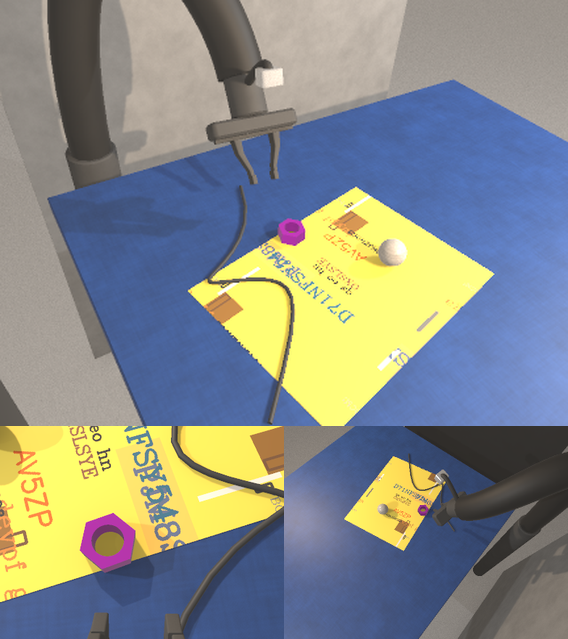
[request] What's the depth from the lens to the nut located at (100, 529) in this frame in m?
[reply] Roughly 0.235m.
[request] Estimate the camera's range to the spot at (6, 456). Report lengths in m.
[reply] Its depth is about 0.266m.
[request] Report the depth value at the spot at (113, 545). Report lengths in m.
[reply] Roughly 0.245m from the viewpoint.
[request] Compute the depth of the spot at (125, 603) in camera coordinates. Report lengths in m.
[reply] It's roughly 0.234m from the lens.
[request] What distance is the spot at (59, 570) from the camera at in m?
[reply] Around 0.239m.
